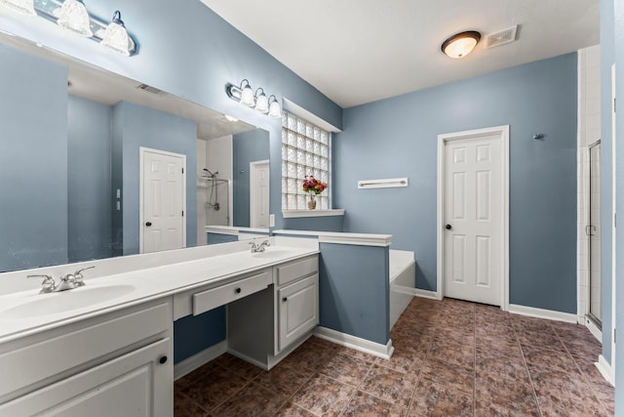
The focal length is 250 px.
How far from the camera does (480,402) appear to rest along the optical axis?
147 centimetres

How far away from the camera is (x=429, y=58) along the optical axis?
253 centimetres

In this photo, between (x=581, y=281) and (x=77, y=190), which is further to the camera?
(x=581, y=281)

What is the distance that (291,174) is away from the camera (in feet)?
10.2

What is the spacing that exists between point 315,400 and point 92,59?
2236 mm

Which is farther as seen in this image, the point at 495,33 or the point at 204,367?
the point at 495,33

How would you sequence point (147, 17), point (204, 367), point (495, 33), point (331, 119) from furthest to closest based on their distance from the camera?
point (331, 119) > point (495, 33) > point (204, 367) > point (147, 17)

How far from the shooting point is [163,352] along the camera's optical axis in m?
1.09

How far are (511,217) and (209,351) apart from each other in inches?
126

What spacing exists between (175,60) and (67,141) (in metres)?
0.83

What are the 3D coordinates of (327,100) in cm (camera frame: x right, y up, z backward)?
(20, 146, -338)

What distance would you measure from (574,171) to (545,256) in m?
0.88

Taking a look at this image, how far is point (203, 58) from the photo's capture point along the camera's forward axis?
1827mm

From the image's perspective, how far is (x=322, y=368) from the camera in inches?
70.4

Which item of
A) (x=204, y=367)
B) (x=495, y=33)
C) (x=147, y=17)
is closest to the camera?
(x=147, y=17)

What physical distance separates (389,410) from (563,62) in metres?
3.45

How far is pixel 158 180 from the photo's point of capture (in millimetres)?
1553

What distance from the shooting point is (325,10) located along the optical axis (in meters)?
1.91

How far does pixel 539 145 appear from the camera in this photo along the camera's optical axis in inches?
102

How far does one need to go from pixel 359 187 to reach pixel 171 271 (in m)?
2.73

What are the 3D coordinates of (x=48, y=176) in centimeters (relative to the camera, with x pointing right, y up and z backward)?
(-123, 15, -117)

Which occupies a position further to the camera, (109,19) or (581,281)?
(581,281)

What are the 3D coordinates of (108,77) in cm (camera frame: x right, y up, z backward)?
(-109, 70, -135)
